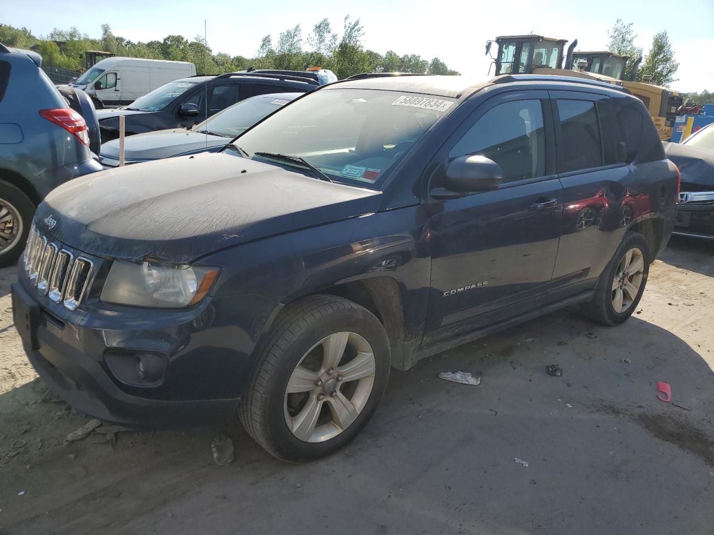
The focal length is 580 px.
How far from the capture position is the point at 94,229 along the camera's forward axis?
255cm

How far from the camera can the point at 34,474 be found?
8.82ft

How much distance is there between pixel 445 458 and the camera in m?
3.00

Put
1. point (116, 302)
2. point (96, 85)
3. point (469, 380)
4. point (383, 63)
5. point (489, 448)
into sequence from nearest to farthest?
point (116, 302) → point (489, 448) → point (469, 380) → point (96, 85) → point (383, 63)

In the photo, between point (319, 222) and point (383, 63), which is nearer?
point (319, 222)

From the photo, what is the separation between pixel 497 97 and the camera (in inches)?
136

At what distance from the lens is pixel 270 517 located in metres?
2.51

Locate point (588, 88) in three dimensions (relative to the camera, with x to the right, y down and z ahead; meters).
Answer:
(1.69, -1.31, 4.24)

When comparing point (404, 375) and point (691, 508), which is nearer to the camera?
point (691, 508)

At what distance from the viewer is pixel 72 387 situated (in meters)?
2.57

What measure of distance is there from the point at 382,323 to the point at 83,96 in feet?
16.3

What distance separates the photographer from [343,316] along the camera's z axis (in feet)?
8.91

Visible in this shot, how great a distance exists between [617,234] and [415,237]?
218 cm

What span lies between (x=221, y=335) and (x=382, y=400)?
1.43m

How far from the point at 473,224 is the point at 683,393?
6.64 feet

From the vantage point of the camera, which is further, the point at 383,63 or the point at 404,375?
the point at 383,63

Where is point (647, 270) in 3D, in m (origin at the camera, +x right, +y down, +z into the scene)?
(2.52, 0.02, 5.03)

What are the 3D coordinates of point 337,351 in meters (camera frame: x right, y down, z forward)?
(-0.10, 0.40, 2.79)

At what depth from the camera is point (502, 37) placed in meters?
16.6

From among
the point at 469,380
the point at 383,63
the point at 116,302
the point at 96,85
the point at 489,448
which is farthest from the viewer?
the point at 383,63

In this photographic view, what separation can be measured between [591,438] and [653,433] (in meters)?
0.43

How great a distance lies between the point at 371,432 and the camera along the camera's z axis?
318 cm

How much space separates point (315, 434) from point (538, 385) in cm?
174
